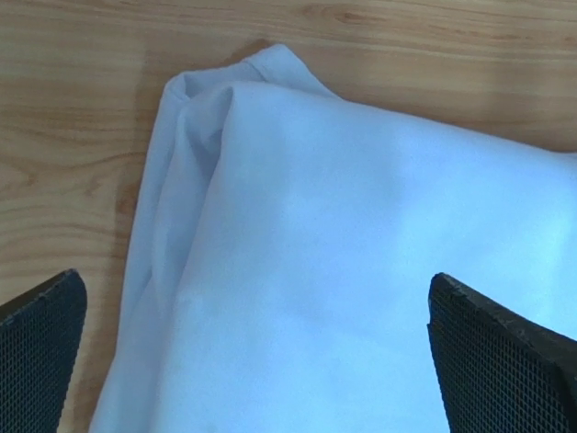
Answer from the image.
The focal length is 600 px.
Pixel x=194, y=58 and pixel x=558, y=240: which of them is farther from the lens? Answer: Pixel x=558, y=240.
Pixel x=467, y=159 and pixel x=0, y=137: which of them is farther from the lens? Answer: Pixel x=467, y=159.
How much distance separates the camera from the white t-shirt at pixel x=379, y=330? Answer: ~227 mm.
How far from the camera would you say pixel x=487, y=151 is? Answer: ~229 mm.
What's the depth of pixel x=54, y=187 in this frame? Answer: ~201 mm.
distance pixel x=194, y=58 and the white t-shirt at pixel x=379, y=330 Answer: ~121 mm.
